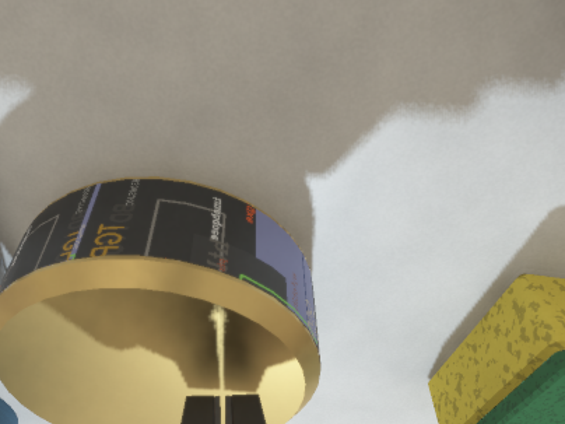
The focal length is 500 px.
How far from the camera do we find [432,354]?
0.173m

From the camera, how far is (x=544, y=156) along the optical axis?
0.121 meters

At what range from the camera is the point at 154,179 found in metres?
0.114

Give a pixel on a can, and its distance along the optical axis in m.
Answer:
(153,311), 0.099 m

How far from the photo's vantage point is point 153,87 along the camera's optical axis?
10.5cm

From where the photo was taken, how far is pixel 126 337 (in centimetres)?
10.5

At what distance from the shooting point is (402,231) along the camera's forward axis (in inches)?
5.31

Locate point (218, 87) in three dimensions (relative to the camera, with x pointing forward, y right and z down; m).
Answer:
(0.106, -0.014, -0.026)

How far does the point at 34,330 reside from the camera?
10.2cm

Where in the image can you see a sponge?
(562, 386)

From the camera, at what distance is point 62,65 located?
10.1 cm

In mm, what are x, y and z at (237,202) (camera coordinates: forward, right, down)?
(118, -11, -2)
